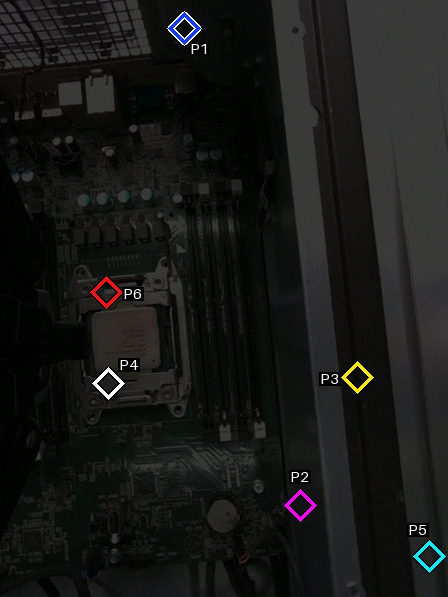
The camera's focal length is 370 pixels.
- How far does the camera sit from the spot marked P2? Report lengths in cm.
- approximately 18.6 cm
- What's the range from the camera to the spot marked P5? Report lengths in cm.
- approximately 24.2 cm
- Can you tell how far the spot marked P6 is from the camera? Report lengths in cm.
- approximately 23.3 cm
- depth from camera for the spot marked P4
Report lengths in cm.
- approximately 22.9 cm
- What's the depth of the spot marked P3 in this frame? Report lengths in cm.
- approximately 8.7 cm
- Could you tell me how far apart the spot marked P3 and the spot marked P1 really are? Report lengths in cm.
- approximately 17.5 cm
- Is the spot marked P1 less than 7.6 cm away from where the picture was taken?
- no
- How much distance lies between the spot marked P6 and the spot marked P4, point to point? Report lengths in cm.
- approximately 5.7 cm
